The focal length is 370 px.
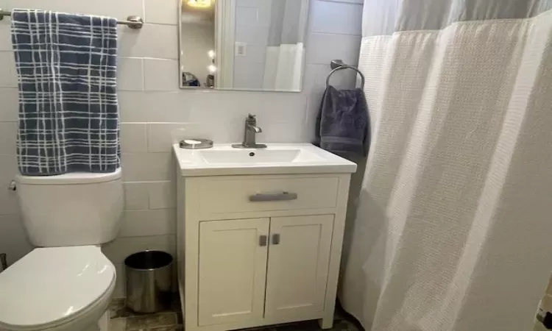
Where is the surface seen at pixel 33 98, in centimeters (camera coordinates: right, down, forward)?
(-93, -26, 143)

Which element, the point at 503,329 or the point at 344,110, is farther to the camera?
the point at 344,110

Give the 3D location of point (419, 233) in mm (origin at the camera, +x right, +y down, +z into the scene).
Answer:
(521, 248, 1352)

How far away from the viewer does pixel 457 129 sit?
3.95 ft

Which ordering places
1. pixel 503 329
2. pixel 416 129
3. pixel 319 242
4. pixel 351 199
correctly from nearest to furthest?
pixel 503 329
pixel 416 129
pixel 319 242
pixel 351 199

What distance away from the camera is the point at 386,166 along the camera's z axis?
4.96 ft

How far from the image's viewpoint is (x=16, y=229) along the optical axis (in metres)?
1.70

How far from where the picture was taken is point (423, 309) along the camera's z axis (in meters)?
1.35

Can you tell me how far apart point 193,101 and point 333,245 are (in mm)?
909

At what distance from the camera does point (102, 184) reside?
1.52 meters

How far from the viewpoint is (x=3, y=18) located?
57.2 inches

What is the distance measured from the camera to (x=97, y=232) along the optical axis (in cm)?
155

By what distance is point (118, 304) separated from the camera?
1852mm

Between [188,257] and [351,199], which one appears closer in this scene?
[188,257]

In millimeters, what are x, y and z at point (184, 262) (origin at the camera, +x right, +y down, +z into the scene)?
(-384, 405, 1556)

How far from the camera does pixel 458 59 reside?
1179mm

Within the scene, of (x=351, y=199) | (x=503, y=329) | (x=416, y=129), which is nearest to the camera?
(x=503, y=329)

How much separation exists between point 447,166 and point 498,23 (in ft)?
1.48

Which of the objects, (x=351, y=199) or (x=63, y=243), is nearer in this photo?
(x=63, y=243)

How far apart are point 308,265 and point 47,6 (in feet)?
4.94

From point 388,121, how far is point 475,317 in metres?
0.75

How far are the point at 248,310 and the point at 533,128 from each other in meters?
1.25

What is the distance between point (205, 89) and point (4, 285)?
106 cm
